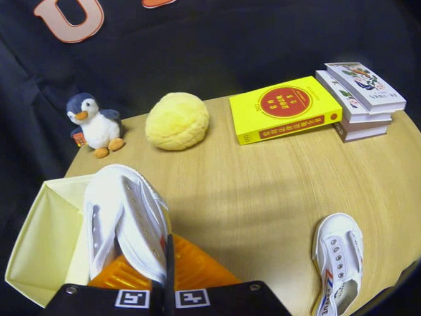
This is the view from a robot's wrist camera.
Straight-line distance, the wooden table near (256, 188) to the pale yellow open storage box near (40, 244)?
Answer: 44.4cm
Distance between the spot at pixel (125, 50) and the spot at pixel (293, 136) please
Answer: 61.2cm
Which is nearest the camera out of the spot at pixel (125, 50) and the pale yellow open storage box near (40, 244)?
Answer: The pale yellow open storage box near (40, 244)
